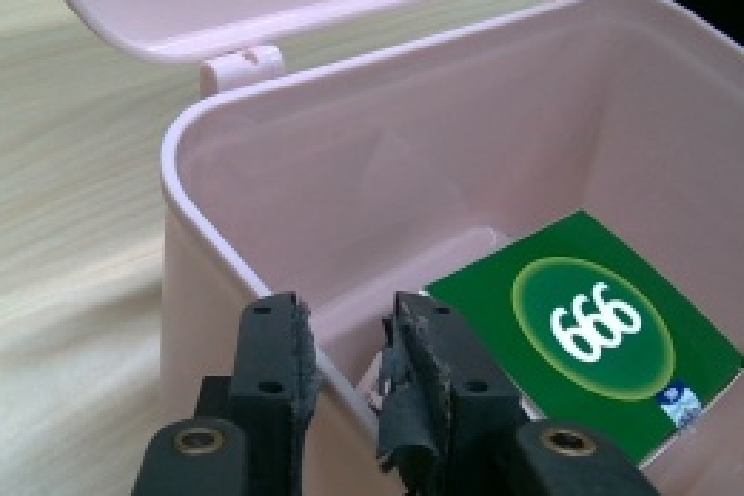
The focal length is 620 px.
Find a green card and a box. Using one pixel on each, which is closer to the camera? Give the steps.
Green card: at (620, 360), depth: about 18.3 cm
Box: at (363, 169), depth: about 20.4 cm
Comparison: 18.3 < 20.4
Answer: green card
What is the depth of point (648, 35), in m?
0.23
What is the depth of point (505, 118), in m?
0.24
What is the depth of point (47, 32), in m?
0.34
